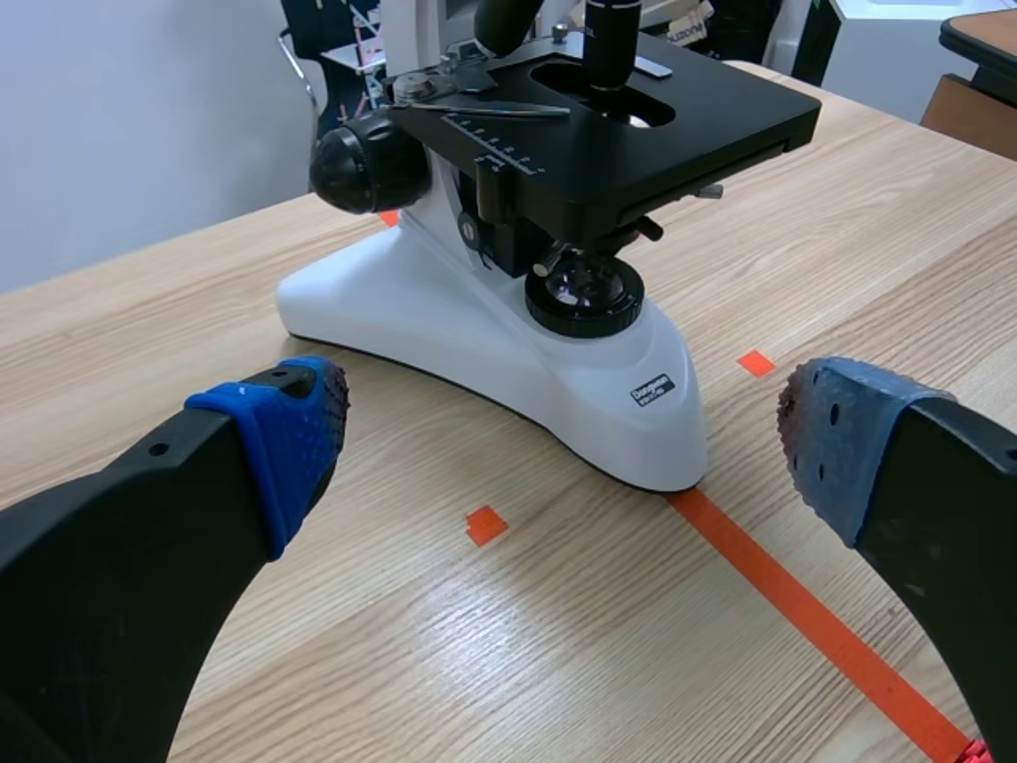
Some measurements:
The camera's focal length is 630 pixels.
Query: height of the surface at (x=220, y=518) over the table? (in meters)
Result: 0.217
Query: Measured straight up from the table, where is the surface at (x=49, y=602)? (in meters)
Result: 0.235
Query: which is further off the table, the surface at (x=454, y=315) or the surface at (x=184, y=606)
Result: surface at (x=184, y=606)
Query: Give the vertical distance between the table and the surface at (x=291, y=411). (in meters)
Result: 0.217
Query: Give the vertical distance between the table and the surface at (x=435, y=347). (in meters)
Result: 0.039
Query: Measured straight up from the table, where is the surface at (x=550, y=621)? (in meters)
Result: 0.000
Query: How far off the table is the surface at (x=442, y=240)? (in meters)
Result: 0.081
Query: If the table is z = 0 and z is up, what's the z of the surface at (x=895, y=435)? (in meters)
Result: 0.221
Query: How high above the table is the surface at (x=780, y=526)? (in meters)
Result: 0.000
